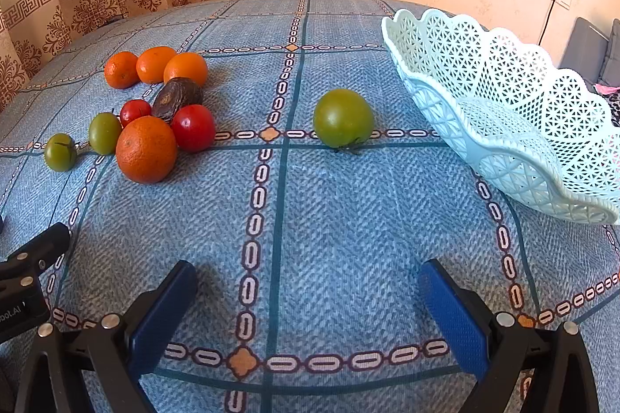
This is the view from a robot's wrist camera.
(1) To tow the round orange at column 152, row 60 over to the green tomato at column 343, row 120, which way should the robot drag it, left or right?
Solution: Right.
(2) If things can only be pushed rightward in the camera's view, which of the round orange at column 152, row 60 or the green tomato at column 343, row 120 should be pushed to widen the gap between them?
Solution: The green tomato.
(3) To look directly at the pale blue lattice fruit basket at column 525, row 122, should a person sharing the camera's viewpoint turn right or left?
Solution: Right.
